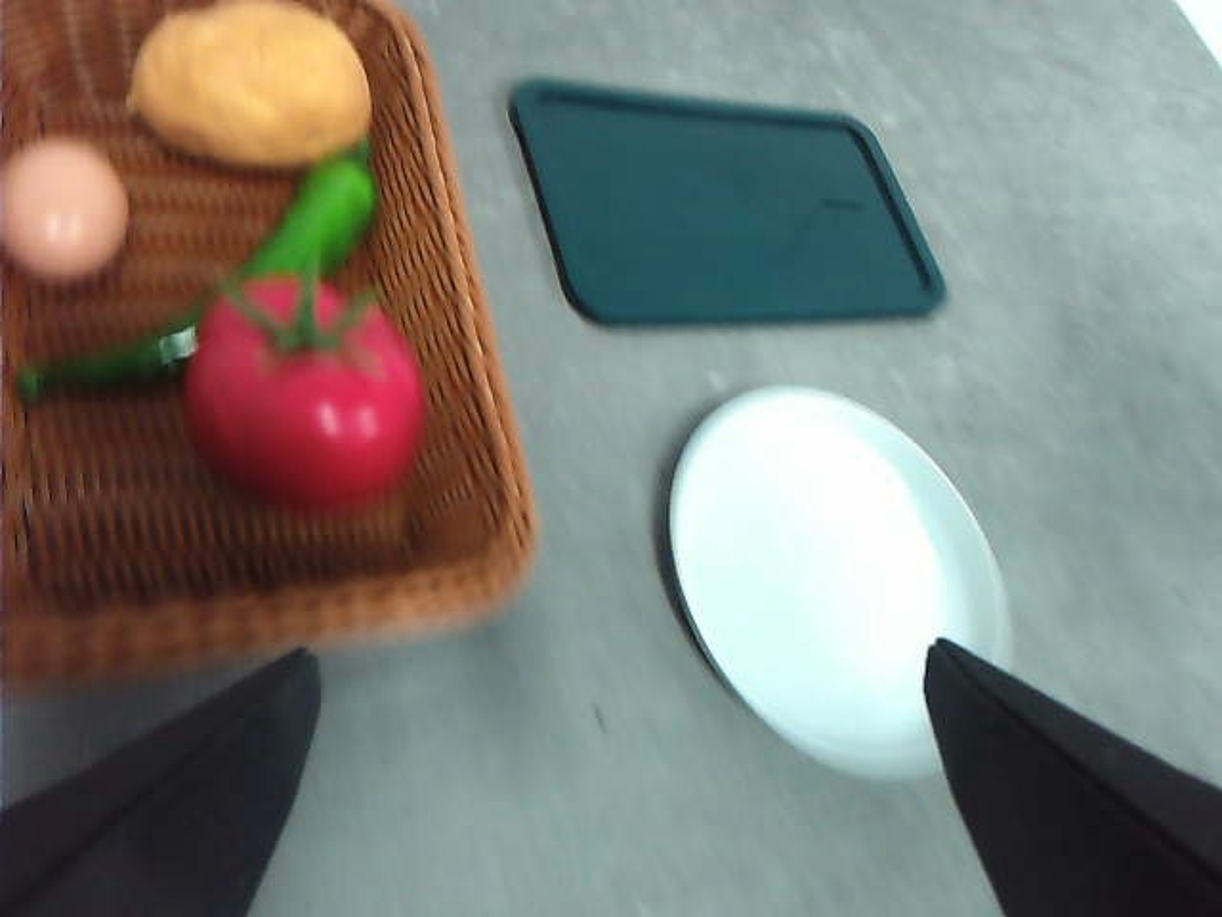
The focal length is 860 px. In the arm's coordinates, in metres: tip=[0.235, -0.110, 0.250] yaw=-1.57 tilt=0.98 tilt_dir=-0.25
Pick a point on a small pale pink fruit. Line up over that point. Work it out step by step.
Small pale pink fruit: pixel (63, 209)
Where the gripper would land: (401, 884)
Offset right in the picture ≈ -0.156 m
Offset up in the picture ≈ 0.202 m
Picture right, in the arm's axes = (cos(yaw), sin(yaw)) = (cos(-1.57), sin(-1.57)) = (0.001, -1.000)
Picture up, in the arm's axes = (-sin(yaw), cos(yaw)) = (1.000, 0.001)
Move = offset right * picture right + offset up * picture up = -0.156 * (0.001, -1.000) + 0.202 * (1.000, 0.001) = (0.202, 0.156) m
Target = tip + move = (0.235, -0.110) + (0.202, 0.156) = (0.437, 0.046) m
Distance to move = sqrt(0.202^2 + 0.156^2) = 0.255 m
Lined up to begin with (within 0.02 m)? 0.255 >= 0.02, so no
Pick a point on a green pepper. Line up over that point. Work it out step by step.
Green pepper: pixel (308, 230)
Where the gripper would land: (401, 884)
Offset right in the picture ≈ -0.077 m
Offset up in the picture ≈ 0.228 m
Picture right, in the arm's axes = (cos(yaw), sin(yaw)) = (cos(-1.57), sin(-1.57)) = (0.001, -1.000)
Picture up, in the arm's axes = (-sin(yaw), cos(yaw)) = (1.000, 0.001)
Move = offset right * picture right + offset up * picture up = -0.077 * (0.001, -1.000) + 0.228 * (1.000, 0.001) = (0.228, 0.077) m
Target = tip + move = (0.235, -0.110) + (0.228, 0.077) = (0.463, -0.033) m
Distance to move = sqrt(0.228^2 + 0.077^2) = 0.241 m
Lined up to begin with (within 0.02 m)? 0.241 >= 0.02, so no
